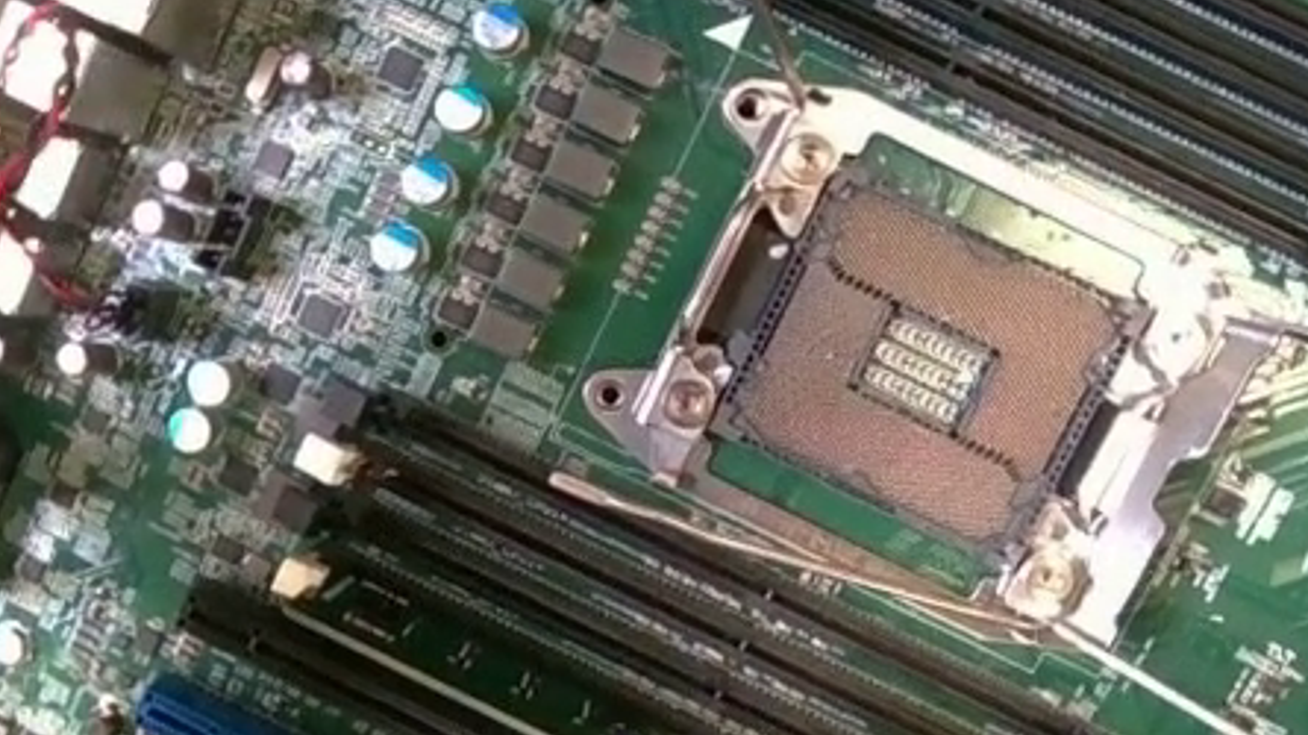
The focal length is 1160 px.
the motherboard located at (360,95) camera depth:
20.6 cm
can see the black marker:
NO
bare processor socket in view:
YES
